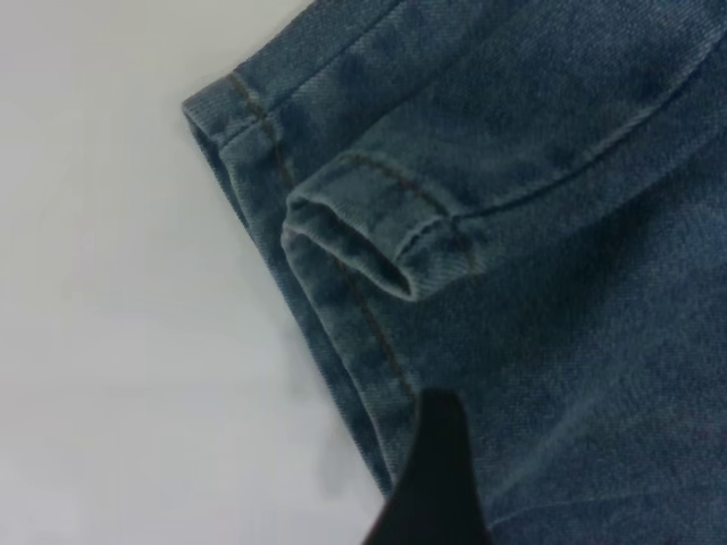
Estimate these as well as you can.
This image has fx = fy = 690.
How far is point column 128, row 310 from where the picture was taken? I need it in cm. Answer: The camera is 22.0 centimeters from point column 128, row 310.
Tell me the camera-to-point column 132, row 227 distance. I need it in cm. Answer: It's roughly 21.8 centimeters from the lens.
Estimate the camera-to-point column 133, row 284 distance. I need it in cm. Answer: The camera is 21.9 centimeters from point column 133, row 284.
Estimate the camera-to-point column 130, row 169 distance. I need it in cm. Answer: Maybe 21.5 centimeters.
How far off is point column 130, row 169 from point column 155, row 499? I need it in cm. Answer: Close to 10.3 centimeters.
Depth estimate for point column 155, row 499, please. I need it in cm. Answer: Roughly 22.0 centimeters.
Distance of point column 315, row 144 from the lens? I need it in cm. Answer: Estimated at 19.8 centimeters.
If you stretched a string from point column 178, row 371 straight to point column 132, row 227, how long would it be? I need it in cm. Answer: It comes to 4.7 centimeters.
